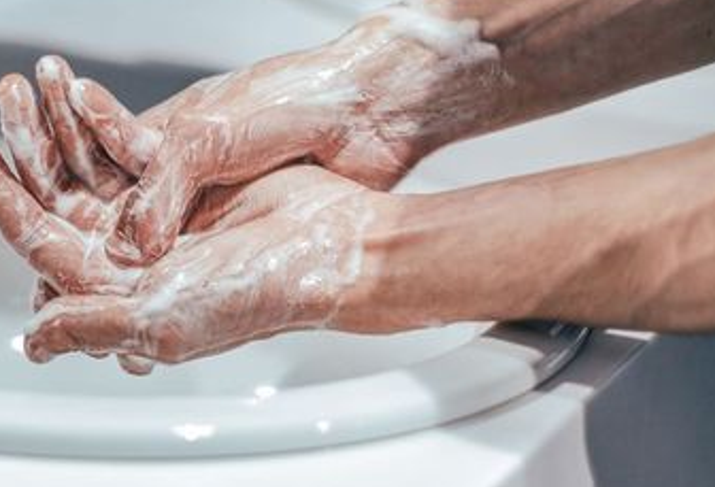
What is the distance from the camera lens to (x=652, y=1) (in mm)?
915

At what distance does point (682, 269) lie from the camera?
2.33 ft

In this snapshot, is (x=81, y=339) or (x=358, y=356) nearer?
(x=81, y=339)

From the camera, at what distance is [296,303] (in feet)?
2.57

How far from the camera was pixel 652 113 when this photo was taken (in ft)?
3.94

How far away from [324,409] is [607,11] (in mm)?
293

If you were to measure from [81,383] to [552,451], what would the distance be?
1.21ft

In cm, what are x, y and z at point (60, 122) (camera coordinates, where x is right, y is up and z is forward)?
(-15, 6, 88)

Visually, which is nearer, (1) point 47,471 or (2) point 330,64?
(1) point 47,471

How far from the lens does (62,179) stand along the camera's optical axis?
0.89 metres

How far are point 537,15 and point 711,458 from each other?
9.6 inches

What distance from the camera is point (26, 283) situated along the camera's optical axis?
1067 mm

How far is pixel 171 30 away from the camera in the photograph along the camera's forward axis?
1307mm

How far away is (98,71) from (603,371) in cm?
50

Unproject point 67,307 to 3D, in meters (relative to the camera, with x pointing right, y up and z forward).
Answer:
(-0.13, -0.03, 0.78)

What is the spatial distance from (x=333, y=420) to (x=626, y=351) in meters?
0.18

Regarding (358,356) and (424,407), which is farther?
(358,356)

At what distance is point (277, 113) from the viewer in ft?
2.93

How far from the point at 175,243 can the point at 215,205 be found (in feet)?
0.16

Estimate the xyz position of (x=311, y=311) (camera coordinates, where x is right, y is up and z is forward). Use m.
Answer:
(-0.02, -0.03, 0.79)

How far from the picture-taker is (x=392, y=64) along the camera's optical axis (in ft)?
2.98
